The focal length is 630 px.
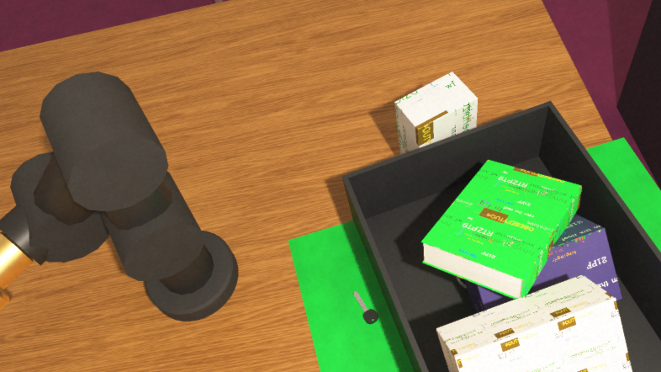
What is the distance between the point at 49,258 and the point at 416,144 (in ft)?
1.65

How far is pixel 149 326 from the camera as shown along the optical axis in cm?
89.0

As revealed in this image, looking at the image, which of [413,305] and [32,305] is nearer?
[413,305]

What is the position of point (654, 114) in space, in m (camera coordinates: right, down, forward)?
(0.792, -0.176, 1.533)

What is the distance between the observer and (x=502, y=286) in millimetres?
703

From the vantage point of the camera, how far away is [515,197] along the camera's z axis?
30.73 inches

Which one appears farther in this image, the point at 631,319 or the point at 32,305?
the point at 32,305

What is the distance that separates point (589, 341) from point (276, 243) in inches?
17.93

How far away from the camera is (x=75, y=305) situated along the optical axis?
3.047ft

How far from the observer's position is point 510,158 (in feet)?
3.01

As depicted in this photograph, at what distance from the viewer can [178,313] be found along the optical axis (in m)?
0.86

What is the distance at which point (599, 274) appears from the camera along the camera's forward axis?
751mm

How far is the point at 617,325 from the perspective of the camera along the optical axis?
2.110 feet

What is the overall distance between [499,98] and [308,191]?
34.3 centimetres

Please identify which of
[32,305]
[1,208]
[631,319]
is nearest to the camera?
[631,319]

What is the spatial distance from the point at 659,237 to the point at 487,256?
29.5cm

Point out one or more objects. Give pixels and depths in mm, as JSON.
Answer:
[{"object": "book", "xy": [502, 228], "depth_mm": 740}, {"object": "key", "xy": [367, 312], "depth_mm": 845}, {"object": "box", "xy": [541, 342], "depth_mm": 636}]

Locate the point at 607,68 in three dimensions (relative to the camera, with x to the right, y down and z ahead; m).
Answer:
(0.805, -0.341, 1.820)
